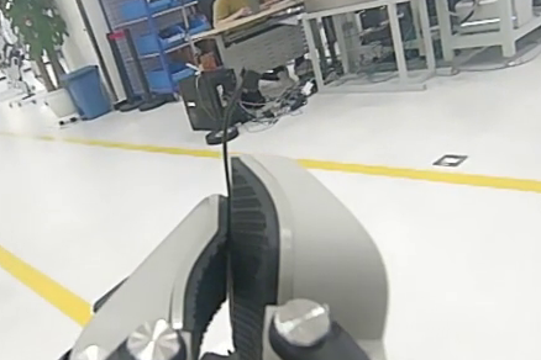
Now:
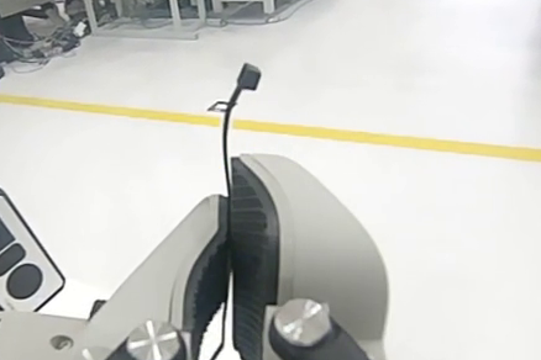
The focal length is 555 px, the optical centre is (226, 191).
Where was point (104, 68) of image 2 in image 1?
[328, 124]
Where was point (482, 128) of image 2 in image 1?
out of view
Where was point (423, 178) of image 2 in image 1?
out of view
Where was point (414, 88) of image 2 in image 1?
out of view
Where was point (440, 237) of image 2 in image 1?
out of view
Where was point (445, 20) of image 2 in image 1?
out of view
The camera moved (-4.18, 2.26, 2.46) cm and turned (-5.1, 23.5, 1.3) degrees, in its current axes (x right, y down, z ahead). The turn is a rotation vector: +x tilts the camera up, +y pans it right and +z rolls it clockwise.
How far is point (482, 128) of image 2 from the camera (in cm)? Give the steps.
Same point in image 1: out of view, so can't triangulate
Depth ≈ 222.3 cm
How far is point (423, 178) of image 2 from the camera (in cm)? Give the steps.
Same point in image 1: out of view, so can't triangulate
Depth ≈ 199.0 cm
